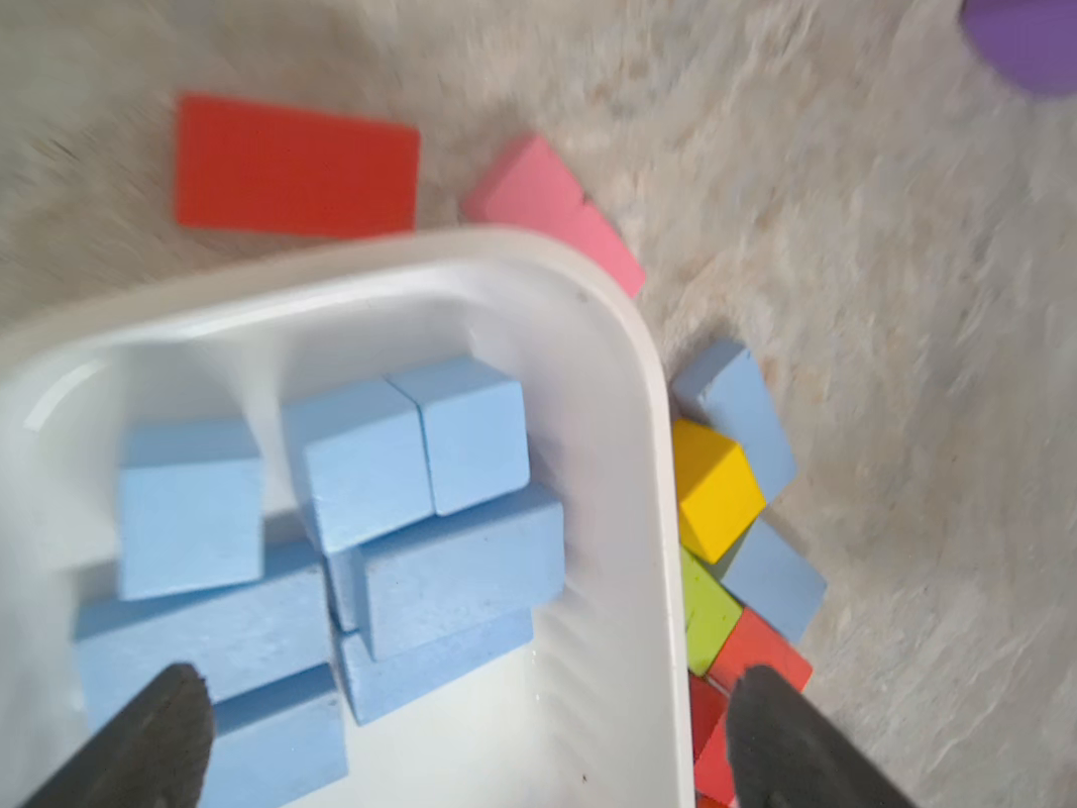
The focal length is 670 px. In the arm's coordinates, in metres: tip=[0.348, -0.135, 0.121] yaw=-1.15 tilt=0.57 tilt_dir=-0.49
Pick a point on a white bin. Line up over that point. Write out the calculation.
White bin: at (523, 774)
Spot straight below the gripper: (330, 495)
Gap right in the image ≈ 0.075 m
Gap up in the image ≈ -0.122 m
Image right, in the arm's axes = (cos(yaw), sin(yaw)) = (cos(-1.15), sin(-1.15)) = (0.408, -0.913)
Image up, in the arm's axes = (-sin(yaw), cos(yaw)) = (0.913, 0.408)
Move = gap right × image right + gap up × image up = 0.075 × (0.408, -0.913) + (-0.122) × (0.913, 0.408) = (-0.081, -0.118) m
Goal = tip + move = (0.348, -0.135) + (-0.081, -0.118) = (0.267, -0.253) m
Distance to move = √((-0.081)² + (-0.118)²) = 0.143 m
Lined up before the move (within 0.02 m)? 0.143 ≥ 0.02, so no
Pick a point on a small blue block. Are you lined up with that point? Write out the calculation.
Small blue block: at (354, 441)
Spot straight below the gripper: (330, 495)
Gap right in the image ≈ 0.006 m
Gap up in the image ≈ 0.011 m
Image right, in the arm's axes = (cos(yaw), sin(yaw)) = (cos(-1.15), sin(-1.15)) = (0.408, -0.913)
Image up, in the arm's axes = (-sin(yaw), cos(yaw)) = (0.913, 0.408)
Move = gap right × image right + gap up × image up = 0.006 × (0.408, -0.913) + 0.011 × (0.913, 0.408) = (0.012, -0.001) m
Goal = tip + move = (0.348, -0.135) + (0.012, -0.001) = (0.360, -0.136) m
Distance to move = √(0.012² + (-0.001)²) = 0.012 m
Lined up (within 0.02 m)? 0.012 < 0.02, so yes
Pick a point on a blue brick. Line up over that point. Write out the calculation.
Blue brick: at (718, 387)
Spot straight below the gripper: (330, 495)
Gap right in the image ≈ 0.139 m
Gap up in the image ≈ 0.006 m
Image right, in the arm's axes = (cos(yaw), sin(yaw)) = (cos(-1.15), sin(-1.15)) = (0.408, -0.913)
Image up, in the arm's axes = (-sin(yaw), cos(yaw)) = (0.913, 0.408)
Move = gap right × image right + gap up × image up = 0.139 × (0.408, -0.913) + 0.006 × (0.913, 0.408) = (0.062, -0.124) m
Goal = tip + move = (0.348, -0.135) + (0.062, -0.124) = (0.410, -0.259) m
Distance to move = √(0.062² + (-0.124)²) = 0.139 m
Lined up before the move (within 0.02 m)? 0.139 ≥ 0.02, so no
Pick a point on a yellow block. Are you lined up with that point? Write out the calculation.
Yellow block: at (718, 496)
Spot straight below the gripper: (330, 495)
Gap right in the image ≈ 0.131 m
Gap up in the image ≈ -0.026 m
Image right, in the arm's axes = (cos(yaw), sin(yaw)) = (cos(-1.15), sin(-1.15)) = (0.408, -0.913)
Image up, in the arm's axes = (-sin(yaw), cos(yaw)) = (0.913, 0.408)
Move = gap right × image right + gap up × image up = 0.131 × (0.408, -0.913) + (-0.026) × (0.913, 0.408) = (0.030, -0.130) m
Goal = tip + move = (0.348, -0.135) + (0.030, -0.130) = (0.378, -0.265) m
Distance to move = √(0.030² + (-0.130)²) = 0.133 m
Lined up (within 0.02 m)? 0.133 ≥ 0.02, so no
